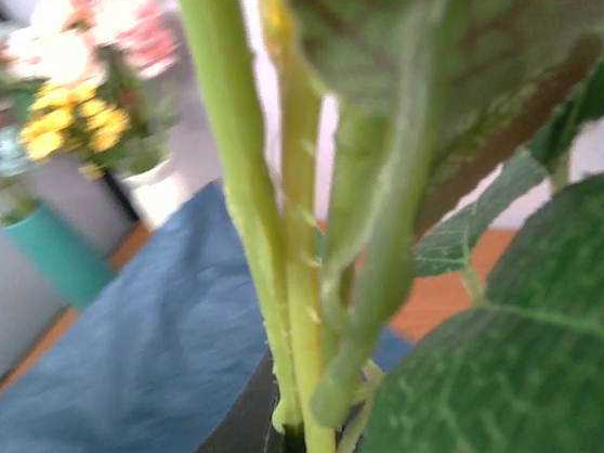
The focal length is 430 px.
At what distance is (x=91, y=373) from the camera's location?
1.900 feet

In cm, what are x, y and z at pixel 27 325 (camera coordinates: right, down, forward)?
(-51.2, 18.5, 78.7)

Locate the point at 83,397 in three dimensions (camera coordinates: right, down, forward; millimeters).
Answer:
(-293, 229, 570)

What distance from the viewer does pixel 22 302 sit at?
0.776 meters

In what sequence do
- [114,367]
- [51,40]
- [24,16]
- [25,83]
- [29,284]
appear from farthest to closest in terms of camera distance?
[29,284]
[24,16]
[114,367]
[25,83]
[51,40]

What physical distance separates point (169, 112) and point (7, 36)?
0.701ft

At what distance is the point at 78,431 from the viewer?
1.811 ft

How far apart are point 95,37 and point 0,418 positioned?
50.6cm

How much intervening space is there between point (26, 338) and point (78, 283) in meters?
0.218

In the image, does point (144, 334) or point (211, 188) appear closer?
point (144, 334)

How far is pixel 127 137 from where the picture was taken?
0.509m

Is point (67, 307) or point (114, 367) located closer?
point (114, 367)

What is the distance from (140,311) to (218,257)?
128 millimetres

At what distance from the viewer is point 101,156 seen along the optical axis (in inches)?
20.05

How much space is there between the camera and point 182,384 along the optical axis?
56.6 centimetres

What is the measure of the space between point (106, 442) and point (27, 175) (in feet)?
1.256

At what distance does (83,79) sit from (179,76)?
0.201 metres

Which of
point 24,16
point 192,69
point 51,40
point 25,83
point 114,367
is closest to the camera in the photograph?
point 51,40

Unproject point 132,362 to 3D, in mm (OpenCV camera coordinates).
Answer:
(-226, 181, 566)

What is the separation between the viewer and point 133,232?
35.53 inches

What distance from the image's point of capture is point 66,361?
59.1cm

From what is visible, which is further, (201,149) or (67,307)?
(67,307)

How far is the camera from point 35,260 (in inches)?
25.49
